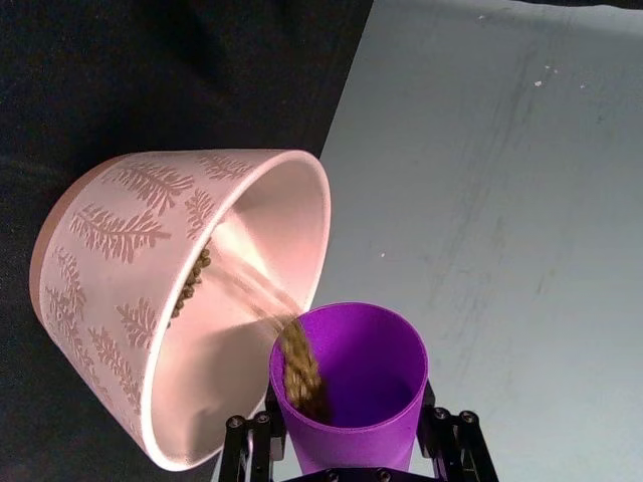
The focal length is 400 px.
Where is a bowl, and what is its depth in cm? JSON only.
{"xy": [112, 251], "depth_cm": 12.0}
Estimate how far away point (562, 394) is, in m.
0.562
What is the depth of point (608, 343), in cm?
55.0
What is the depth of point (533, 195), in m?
0.587
